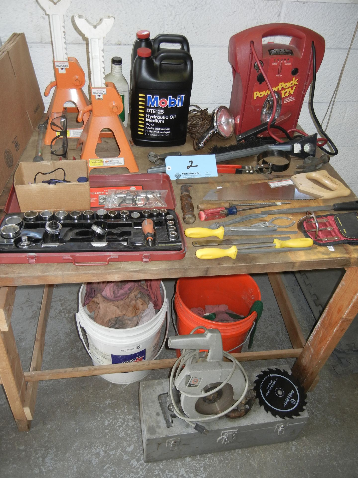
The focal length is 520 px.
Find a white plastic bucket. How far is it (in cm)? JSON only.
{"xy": [122, 341], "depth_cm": 168.3}
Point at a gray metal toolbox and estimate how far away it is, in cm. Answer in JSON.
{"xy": [218, 429], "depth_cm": 160.9}
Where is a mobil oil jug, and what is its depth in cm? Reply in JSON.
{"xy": [161, 97], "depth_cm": 163.3}
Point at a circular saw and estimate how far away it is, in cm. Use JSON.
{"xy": [206, 377], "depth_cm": 149.0}
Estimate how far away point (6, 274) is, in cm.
128.5
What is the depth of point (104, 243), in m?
1.336
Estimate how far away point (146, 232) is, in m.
1.357
